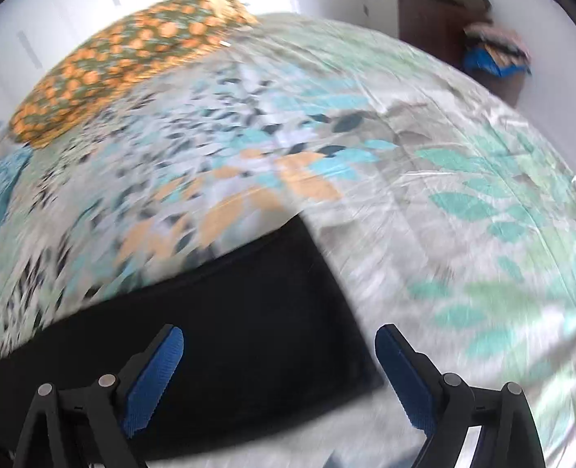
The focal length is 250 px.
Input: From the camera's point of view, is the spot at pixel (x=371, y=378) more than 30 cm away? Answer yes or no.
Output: No
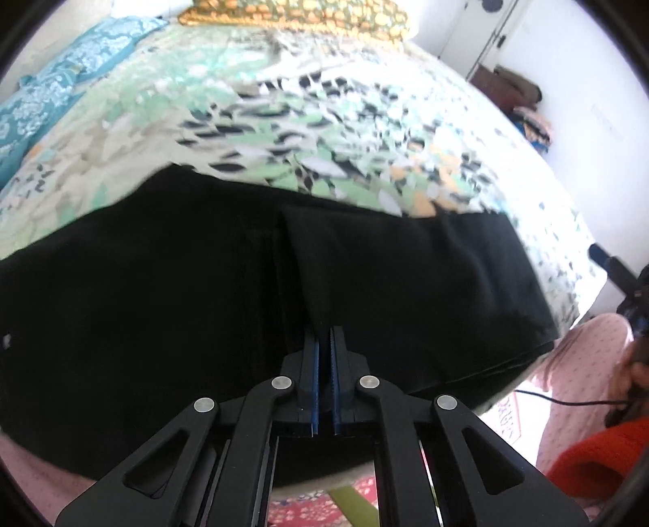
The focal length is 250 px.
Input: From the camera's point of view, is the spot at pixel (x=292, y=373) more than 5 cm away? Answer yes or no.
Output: Yes
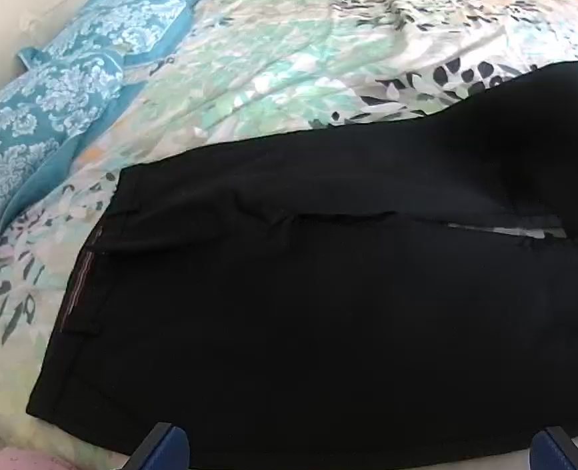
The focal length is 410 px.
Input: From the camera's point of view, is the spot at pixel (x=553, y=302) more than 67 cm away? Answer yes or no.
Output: No
